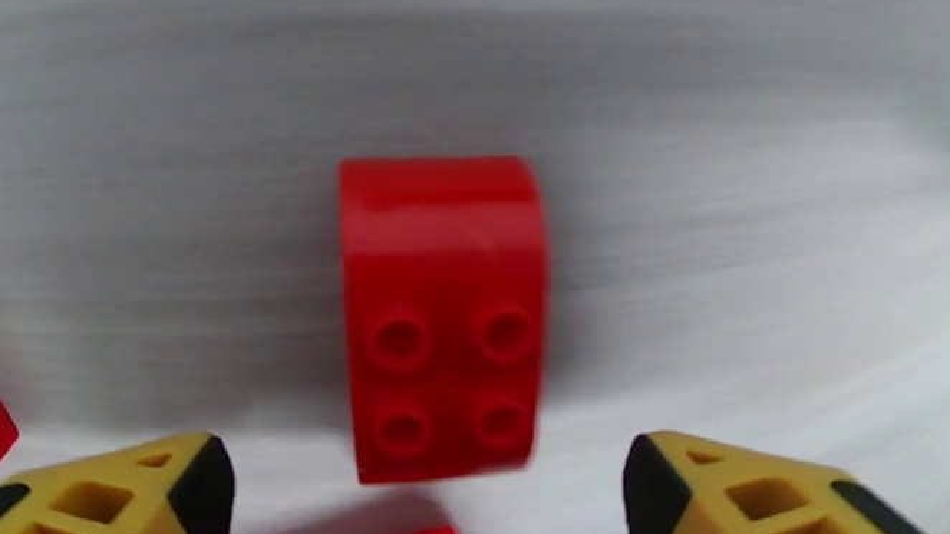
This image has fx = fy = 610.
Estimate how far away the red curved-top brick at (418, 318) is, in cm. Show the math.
Real size ≈ 3.0 cm
Endpoints: (346, 323), (546, 312)
Apparent size = √((546 − 346)² + (323 − 312)²) = 200 px
Depth = focal length × real size / apparent size = 610 × 3.0 / 200 = 9.2 cm
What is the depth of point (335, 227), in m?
0.101
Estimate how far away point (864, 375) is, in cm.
12.8
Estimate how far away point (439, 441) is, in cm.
8.8
